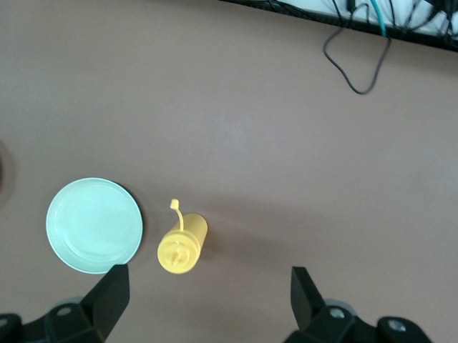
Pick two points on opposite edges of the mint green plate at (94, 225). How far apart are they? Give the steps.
True size ≈ 19.7 cm
Edges: (51, 245), (136, 204)
Size in pixels = √((136 − 51)² + (245 − 204)²) = 94 px
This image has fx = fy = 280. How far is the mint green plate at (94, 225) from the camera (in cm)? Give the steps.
Depth = focal length × true size ÷ size in pixels = 280 × 19.7 ÷ 94 = 58.7 cm
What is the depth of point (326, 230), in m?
0.57
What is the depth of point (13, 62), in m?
0.57
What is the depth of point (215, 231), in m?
0.58
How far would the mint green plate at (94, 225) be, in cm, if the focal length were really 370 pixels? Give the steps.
Depth = focal length × true size ÷ size in pixels = 370 × 19.7 ÷ 94 = 77.5 cm
